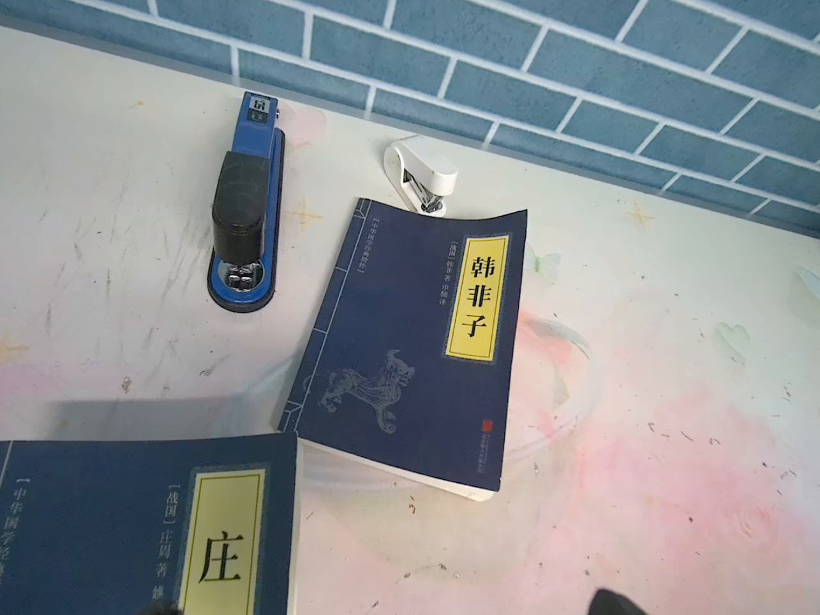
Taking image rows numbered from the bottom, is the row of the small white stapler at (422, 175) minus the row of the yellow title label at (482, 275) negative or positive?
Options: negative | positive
positive
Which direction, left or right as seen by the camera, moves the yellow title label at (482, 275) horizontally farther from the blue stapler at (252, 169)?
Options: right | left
right
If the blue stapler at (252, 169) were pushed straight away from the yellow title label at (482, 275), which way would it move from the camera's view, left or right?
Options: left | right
left
